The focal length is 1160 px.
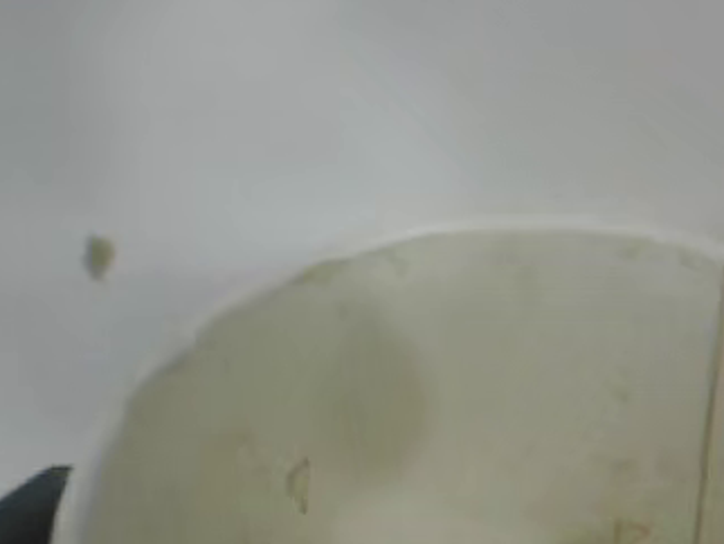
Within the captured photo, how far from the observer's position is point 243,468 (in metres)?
0.123

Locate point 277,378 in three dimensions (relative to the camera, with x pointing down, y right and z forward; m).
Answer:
(0.011, -0.009, 0.124)

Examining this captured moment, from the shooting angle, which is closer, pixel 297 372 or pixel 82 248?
pixel 297 372

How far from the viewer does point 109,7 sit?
0.576 feet

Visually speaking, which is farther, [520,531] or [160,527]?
[520,531]

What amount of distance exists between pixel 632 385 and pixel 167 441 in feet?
0.158

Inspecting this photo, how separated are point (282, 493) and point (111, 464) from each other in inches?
0.84

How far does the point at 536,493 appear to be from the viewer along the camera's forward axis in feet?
0.435

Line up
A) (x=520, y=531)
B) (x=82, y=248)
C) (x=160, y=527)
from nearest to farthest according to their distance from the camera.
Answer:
(x=160, y=527), (x=520, y=531), (x=82, y=248)

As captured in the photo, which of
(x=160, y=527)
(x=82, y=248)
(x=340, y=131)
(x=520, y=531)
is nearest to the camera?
(x=160, y=527)

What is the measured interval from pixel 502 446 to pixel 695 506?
0.022 meters

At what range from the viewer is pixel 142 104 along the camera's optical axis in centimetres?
18.1

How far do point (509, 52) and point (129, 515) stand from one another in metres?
0.079

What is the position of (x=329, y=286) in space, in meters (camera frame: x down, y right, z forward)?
(0.002, -0.003, 0.123)

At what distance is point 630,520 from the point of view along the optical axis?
0.129 meters

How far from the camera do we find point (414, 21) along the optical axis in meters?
0.158

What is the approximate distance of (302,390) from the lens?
12.5 cm

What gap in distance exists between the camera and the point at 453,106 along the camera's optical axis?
16.1 cm

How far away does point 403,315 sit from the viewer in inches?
4.90

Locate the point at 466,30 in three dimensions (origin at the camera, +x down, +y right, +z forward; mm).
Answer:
(-33, 14, 155)

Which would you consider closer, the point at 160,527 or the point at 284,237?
the point at 160,527

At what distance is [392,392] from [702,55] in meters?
0.059

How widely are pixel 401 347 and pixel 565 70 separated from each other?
4.9 cm
